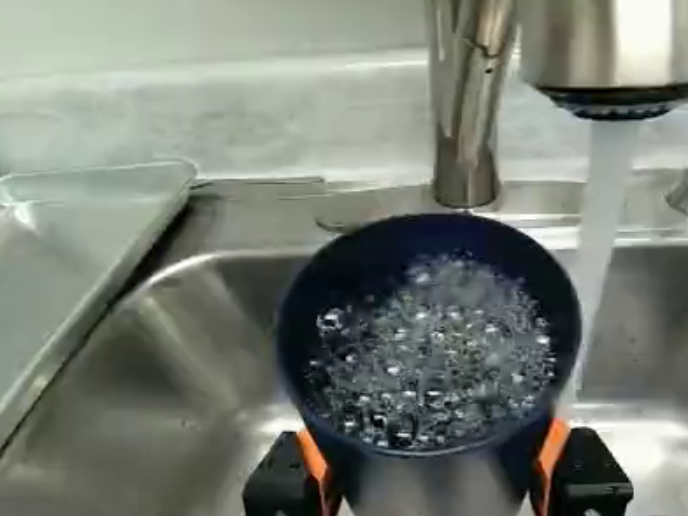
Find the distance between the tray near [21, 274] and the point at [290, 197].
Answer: About 8.9 in.
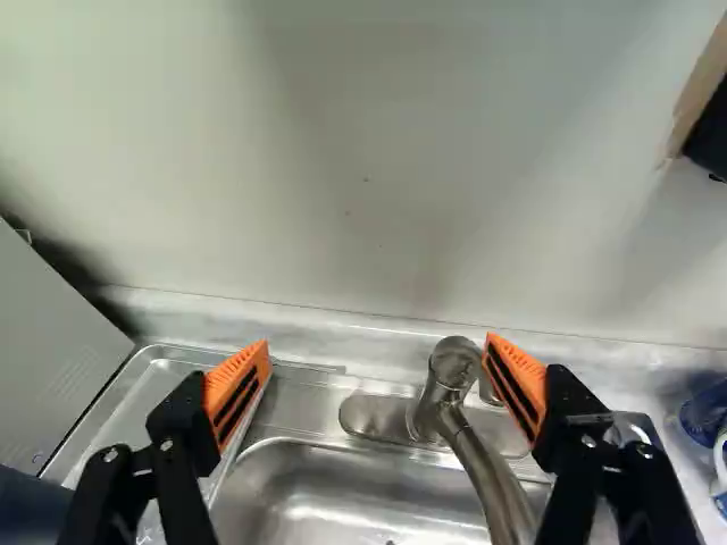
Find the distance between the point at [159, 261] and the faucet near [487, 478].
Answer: About 18.2 in.
